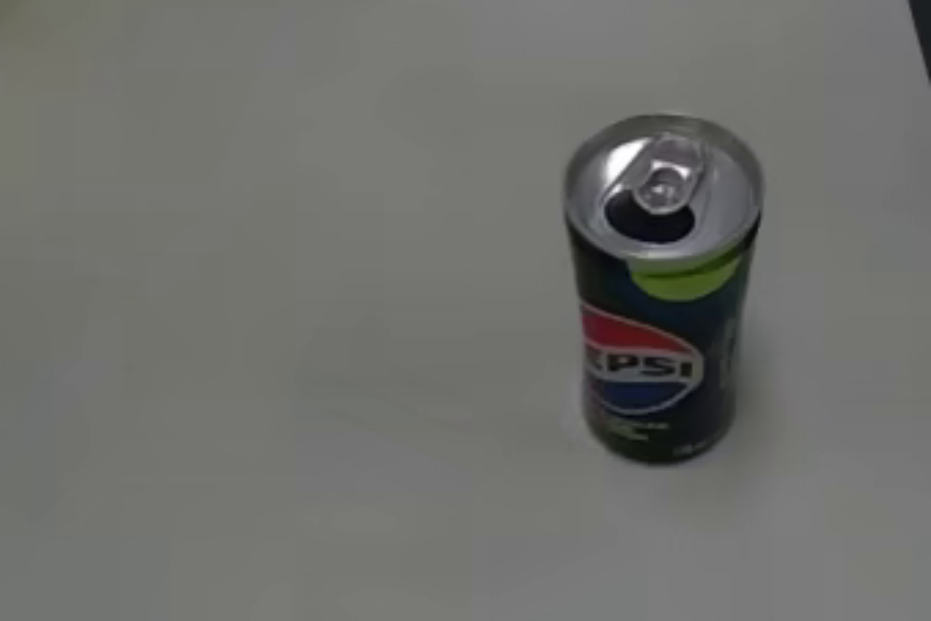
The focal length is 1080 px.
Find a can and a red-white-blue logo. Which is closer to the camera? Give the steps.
Can: at (660, 240), depth ≈ 27.0 cm
Red-white-blue logo: at (619, 364), depth ≈ 30.5 cm
Compare the depths: 27.0 < 30.5
Closer: can
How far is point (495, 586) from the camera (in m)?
0.326
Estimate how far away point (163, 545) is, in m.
0.338
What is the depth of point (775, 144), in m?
0.429
